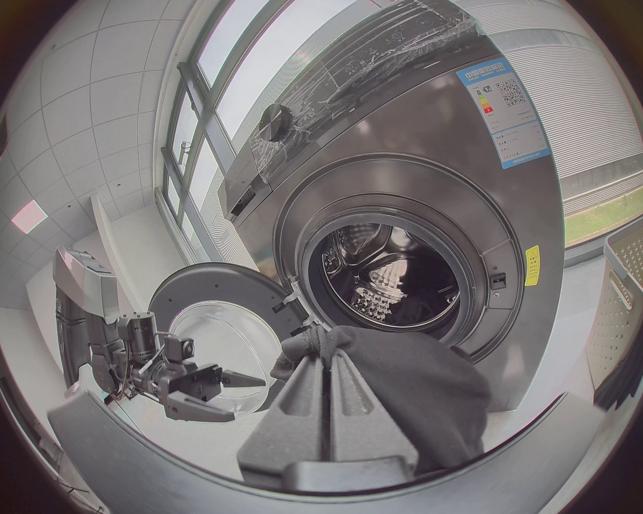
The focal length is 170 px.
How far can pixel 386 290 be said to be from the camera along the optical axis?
0.626m

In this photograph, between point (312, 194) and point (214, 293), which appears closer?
point (312, 194)

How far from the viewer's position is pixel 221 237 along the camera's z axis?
2057mm

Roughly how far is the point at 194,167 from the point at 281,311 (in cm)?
227.0

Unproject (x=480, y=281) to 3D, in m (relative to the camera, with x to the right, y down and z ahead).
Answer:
(0.210, 0.032, 0.180)

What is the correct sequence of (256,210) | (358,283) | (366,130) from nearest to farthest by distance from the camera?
(366,130)
(256,210)
(358,283)

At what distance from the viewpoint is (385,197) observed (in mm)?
209

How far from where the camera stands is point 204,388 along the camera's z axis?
16.5 centimetres

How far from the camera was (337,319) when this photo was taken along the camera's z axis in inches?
16.10

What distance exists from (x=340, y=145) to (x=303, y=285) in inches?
11.40

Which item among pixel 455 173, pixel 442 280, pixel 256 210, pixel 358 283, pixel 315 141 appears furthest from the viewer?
pixel 358 283

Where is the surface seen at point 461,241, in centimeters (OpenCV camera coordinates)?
(17.2, -1.9, 17.9)

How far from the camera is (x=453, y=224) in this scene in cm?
17.6

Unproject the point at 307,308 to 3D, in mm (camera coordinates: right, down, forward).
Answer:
(-35, 126, 418)

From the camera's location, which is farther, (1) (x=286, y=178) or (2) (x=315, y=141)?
(1) (x=286, y=178)

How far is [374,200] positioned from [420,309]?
32.4cm

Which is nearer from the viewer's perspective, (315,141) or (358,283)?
(315,141)

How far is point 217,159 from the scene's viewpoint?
3.738 feet

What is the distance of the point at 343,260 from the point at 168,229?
3640mm

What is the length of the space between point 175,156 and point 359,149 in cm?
298.5

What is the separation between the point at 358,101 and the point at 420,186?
0.399 feet

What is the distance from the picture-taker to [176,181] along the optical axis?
1954 mm

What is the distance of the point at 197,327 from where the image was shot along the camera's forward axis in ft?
1.069
